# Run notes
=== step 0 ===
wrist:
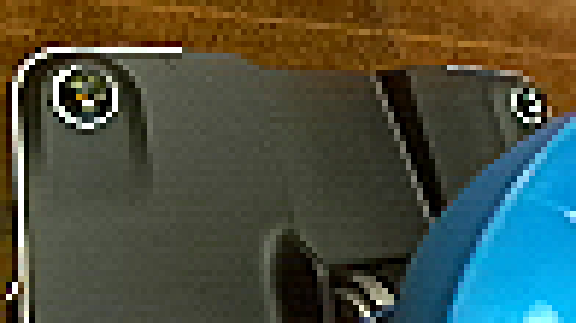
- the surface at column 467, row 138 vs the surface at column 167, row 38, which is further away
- the surface at column 167, row 38
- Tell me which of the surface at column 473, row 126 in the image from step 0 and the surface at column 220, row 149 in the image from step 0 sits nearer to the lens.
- the surface at column 220, row 149 in the image from step 0
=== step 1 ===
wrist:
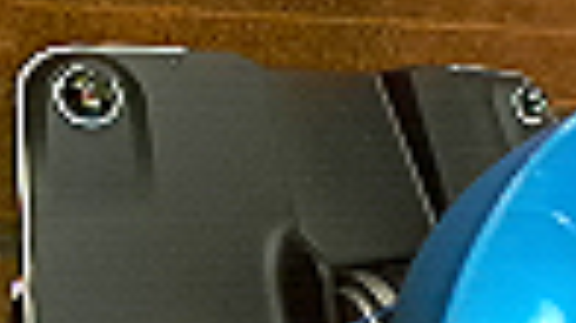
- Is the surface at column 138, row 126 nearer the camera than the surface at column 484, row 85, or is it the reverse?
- the surface at column 138, row 126
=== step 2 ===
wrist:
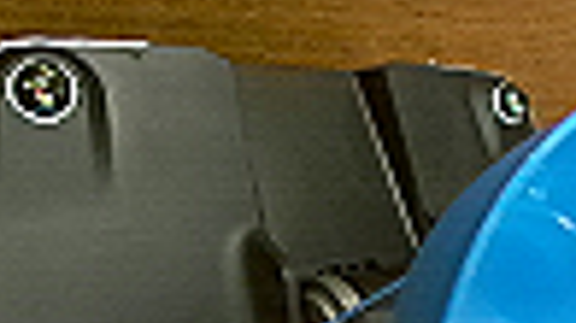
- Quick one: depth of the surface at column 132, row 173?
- approx. 465 mm
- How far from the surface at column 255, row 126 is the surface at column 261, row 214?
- approx. 130 mm
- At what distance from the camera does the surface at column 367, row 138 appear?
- approx. 638 mm
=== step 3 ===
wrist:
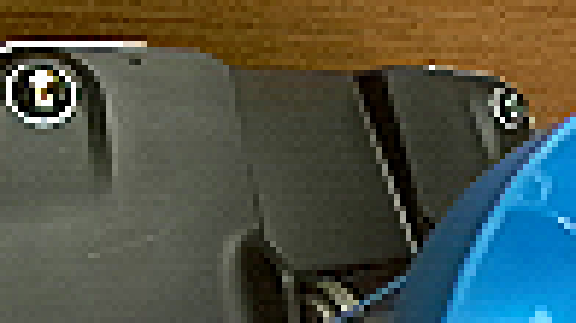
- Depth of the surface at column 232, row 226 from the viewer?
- approx. 475 mm
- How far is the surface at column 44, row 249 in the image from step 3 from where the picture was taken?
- approx. 419 mm
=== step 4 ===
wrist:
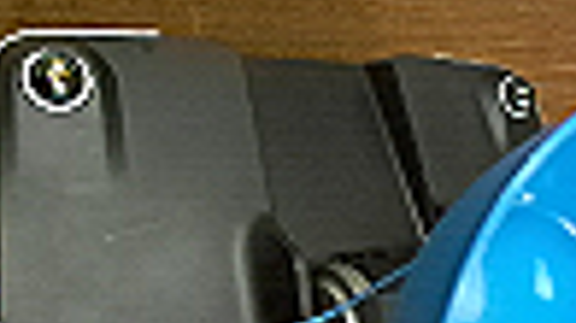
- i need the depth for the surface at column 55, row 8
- approx. 646 mm
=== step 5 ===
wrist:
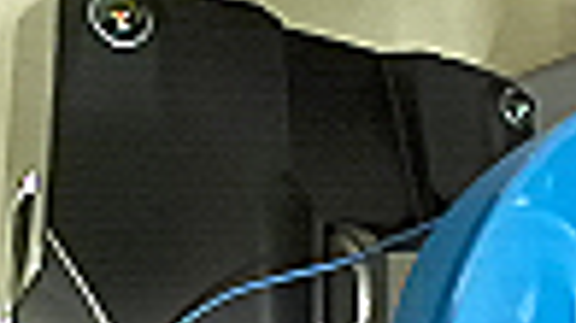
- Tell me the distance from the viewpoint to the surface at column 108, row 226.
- approx. 449 mm
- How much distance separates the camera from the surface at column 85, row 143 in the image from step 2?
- approx. 460 mm
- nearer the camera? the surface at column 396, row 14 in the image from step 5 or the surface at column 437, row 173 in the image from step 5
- the surface at column 437, row 173 in the image from step 5
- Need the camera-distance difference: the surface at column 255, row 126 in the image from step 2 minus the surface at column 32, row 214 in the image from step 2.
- approx. 157 mm
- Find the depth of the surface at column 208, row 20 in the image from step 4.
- approx. 729 mm
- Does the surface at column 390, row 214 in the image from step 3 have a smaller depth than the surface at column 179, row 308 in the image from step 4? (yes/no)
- no
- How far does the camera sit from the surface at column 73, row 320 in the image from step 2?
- approx. 406 mm
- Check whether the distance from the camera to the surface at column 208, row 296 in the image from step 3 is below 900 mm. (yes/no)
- yes
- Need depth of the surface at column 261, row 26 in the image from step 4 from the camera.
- approx. 735 mm
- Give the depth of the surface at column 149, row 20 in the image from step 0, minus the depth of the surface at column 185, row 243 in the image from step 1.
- 376 mm
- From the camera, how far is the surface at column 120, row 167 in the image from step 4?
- approx. 462 mm
